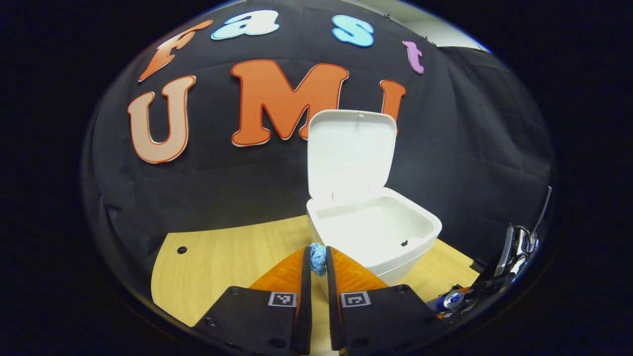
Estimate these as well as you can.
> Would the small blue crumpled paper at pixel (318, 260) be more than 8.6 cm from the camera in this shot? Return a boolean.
True
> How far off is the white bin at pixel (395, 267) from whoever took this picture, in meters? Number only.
0.178
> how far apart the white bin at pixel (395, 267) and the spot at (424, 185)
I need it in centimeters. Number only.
63.6
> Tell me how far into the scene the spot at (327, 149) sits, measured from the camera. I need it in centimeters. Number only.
28.3
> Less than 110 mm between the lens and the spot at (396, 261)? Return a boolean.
False
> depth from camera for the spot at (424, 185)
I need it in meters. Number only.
0.645
